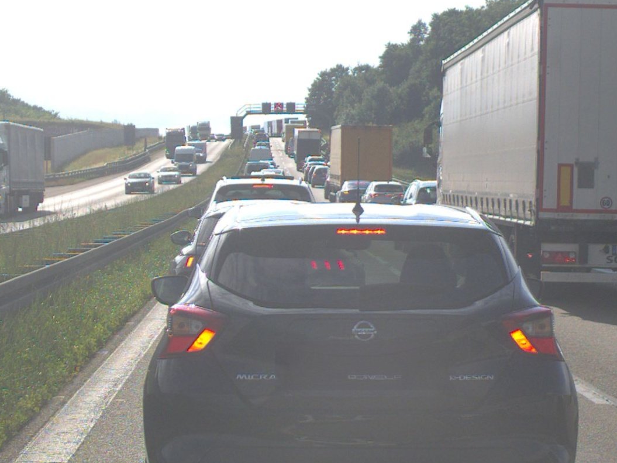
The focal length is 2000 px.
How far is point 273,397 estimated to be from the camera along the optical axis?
736 cm

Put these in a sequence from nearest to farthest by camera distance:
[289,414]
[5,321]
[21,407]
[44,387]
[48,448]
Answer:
[289,414] < [48,448] < [21,407] < [44,387] < [5,321]

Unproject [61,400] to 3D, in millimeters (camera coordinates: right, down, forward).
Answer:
(-1769, 1202, 14330)

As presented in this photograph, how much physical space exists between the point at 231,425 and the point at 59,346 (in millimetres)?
8522

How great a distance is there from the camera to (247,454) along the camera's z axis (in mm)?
7449

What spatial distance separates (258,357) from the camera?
24.7ft

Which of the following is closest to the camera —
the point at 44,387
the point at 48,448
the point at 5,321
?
the point at 48,448

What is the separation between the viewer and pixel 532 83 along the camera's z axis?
1090 inches

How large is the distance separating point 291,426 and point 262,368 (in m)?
0.24

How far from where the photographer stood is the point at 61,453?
11552mm

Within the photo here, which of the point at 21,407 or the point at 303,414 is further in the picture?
the point at 21,407

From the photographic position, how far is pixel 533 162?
27235 millimetres

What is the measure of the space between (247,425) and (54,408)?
675 centimetres

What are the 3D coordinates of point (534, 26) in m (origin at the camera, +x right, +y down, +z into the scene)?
(3.13, -2.82, 27.83)

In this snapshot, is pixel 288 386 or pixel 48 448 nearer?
pixel 288 386

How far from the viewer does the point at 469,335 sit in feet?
24.5

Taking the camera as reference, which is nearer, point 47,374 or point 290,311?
point 290,311

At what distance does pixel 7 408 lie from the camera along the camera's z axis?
13.0 meters

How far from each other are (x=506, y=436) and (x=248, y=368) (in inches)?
39.2

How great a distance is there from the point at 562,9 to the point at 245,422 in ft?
58.4

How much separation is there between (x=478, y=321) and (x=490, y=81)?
25.6 m

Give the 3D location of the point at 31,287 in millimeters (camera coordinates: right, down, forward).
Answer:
(-2361, 477, 17049)

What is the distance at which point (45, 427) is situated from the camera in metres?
12.8
